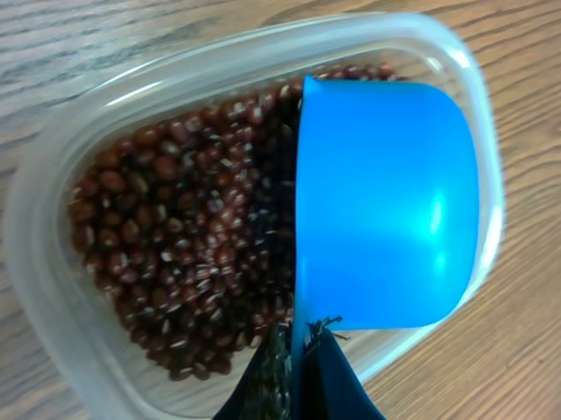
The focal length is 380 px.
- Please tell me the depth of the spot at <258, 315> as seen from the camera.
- about 151 millimeters
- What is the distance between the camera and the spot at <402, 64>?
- about 143 millimeters
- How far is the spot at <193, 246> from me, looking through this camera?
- about 132 millimeters
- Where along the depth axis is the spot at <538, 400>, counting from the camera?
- about 311 millimeters
